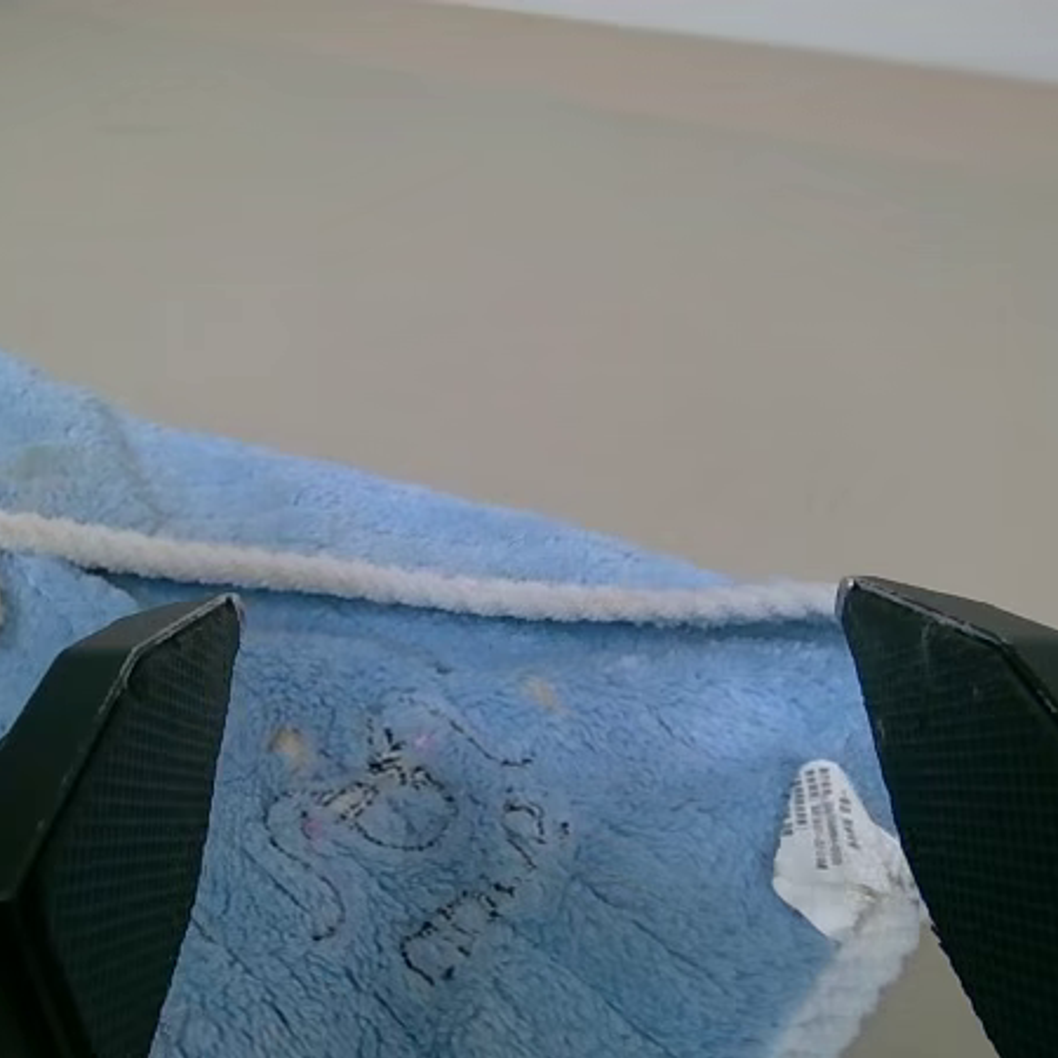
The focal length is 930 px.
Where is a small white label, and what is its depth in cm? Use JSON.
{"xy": [840, 864], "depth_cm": 13.9}
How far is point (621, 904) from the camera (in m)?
0.14
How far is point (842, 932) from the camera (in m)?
0.13
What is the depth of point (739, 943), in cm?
13.1
